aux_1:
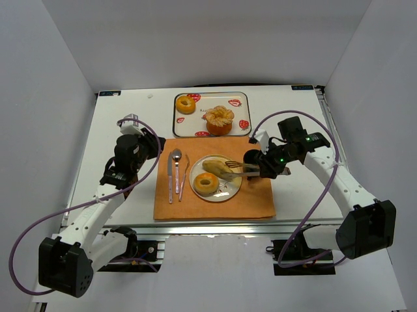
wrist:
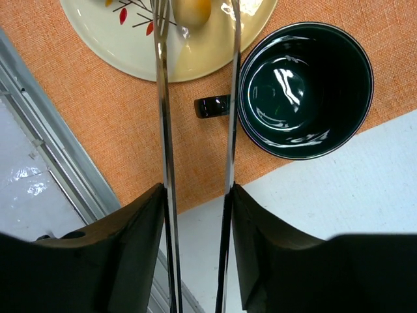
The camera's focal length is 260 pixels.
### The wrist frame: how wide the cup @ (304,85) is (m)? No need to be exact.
0.08

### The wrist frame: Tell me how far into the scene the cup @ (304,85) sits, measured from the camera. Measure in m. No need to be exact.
0.23

